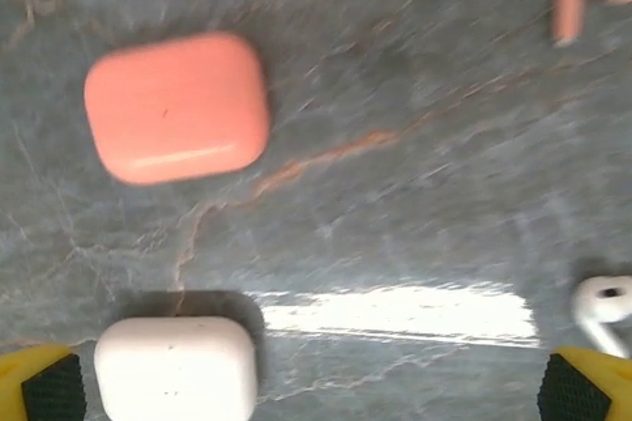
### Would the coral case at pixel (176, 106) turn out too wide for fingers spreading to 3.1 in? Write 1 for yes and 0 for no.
0

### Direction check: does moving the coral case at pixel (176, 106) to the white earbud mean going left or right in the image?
Right.

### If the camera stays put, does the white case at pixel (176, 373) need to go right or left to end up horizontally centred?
Right.

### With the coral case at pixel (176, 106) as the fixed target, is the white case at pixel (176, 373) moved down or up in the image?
Up.

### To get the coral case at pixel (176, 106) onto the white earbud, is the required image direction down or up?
Down.

